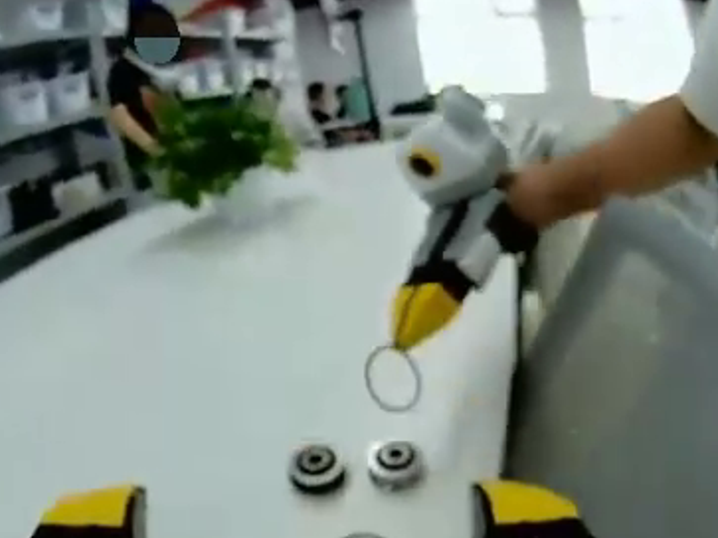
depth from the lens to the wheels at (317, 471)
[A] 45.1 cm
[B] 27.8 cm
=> B
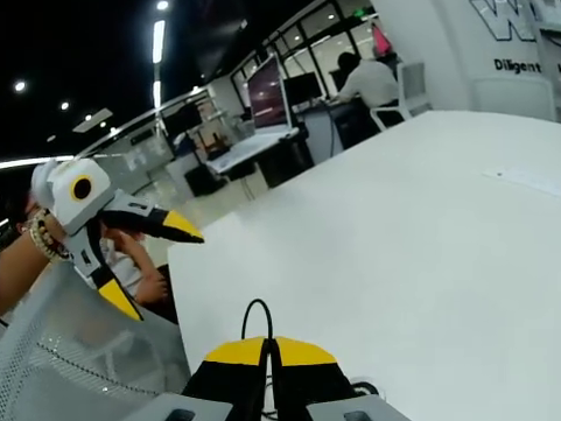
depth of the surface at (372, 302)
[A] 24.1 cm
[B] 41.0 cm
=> A
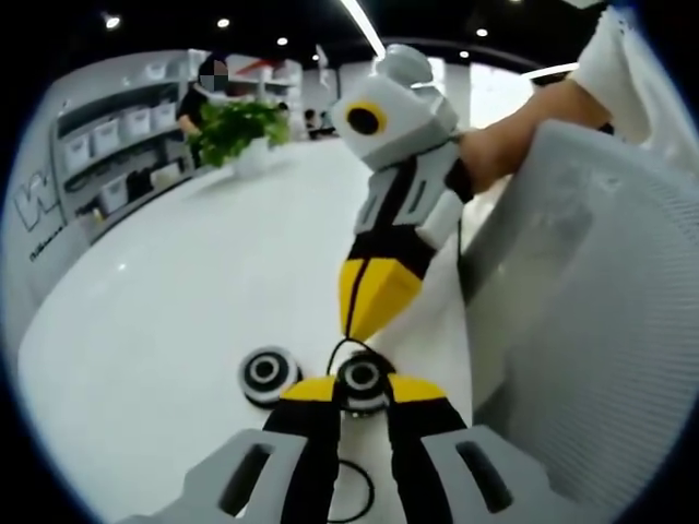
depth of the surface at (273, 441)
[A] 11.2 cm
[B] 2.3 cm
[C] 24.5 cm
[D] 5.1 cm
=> D
